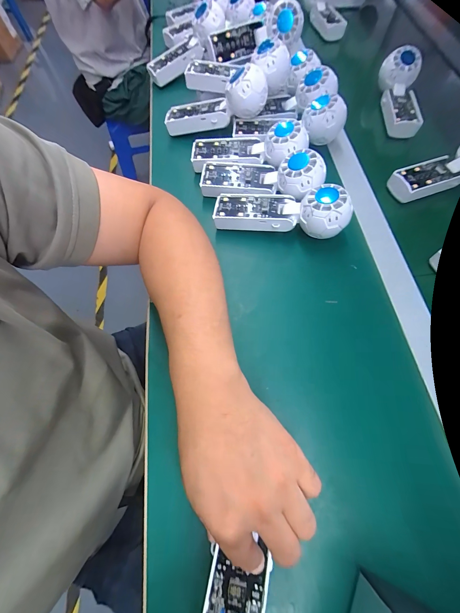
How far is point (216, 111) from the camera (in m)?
0.376
